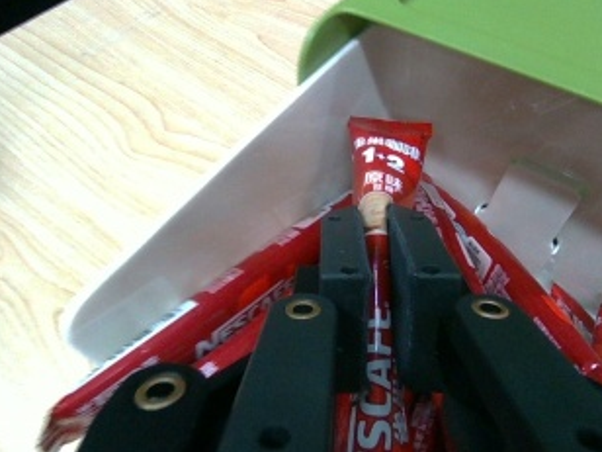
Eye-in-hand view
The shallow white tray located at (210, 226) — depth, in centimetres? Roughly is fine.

11

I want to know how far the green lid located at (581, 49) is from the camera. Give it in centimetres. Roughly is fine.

10

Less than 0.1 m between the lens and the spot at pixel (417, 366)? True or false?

True

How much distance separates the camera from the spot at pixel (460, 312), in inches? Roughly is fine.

3

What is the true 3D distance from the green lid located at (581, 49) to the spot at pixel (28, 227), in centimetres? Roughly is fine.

27

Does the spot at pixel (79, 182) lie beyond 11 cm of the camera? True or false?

True

